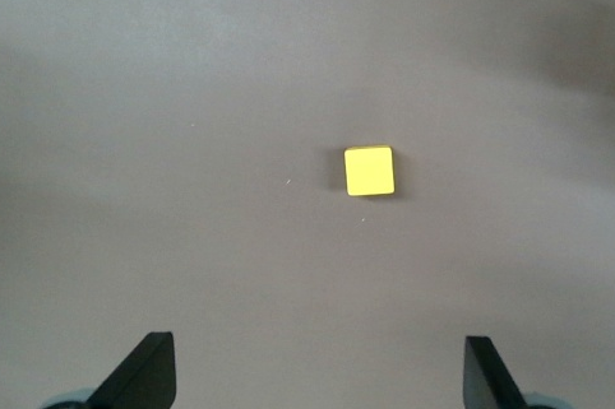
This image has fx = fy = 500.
### From this photo, how wide is the block?
Options: 11.8 centimeters | 5.4 centimeters | 2.5 centimeters
5.4 centimeters

